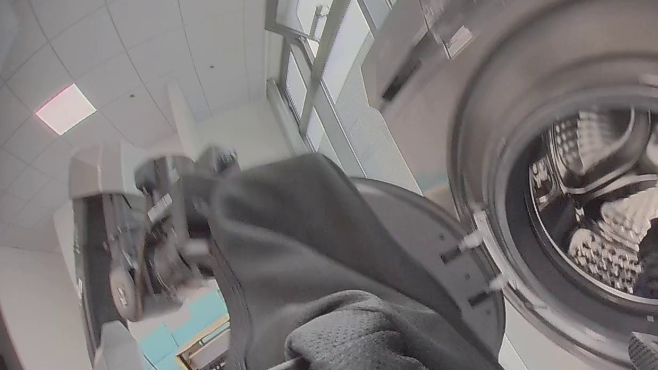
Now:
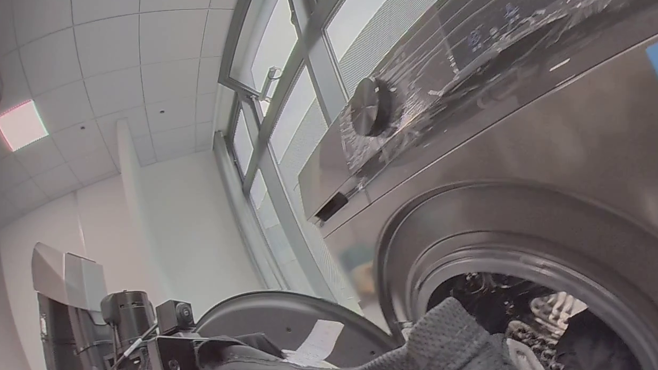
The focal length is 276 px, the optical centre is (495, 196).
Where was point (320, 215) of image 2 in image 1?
[387, 96]
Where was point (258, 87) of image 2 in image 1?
[305, 29]
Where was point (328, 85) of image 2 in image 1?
[379, 12]
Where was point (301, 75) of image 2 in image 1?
[350, 7]
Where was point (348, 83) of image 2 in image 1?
hidden
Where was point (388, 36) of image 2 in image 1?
out of view
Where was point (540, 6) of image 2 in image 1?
out of view
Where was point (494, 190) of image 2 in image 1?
out of view
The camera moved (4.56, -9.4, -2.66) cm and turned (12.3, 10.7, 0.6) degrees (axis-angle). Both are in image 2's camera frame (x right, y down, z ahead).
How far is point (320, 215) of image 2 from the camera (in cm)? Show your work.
In image 1: (387, 96)
Lens distortion: too large to triangulate
Depth ≈ 38.4 cm
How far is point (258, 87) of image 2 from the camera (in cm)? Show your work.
In image 1: (305, 29)
Lens distortion: too large to triangulate
Depth ≈ 188.2 cm
